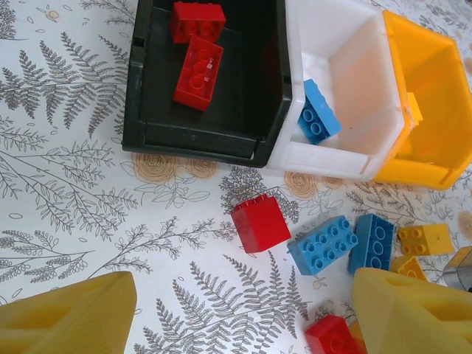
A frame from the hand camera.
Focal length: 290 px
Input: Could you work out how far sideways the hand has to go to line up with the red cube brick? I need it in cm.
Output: 1.5 cm to the right.
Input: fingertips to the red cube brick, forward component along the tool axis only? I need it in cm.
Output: 12.6 cm.
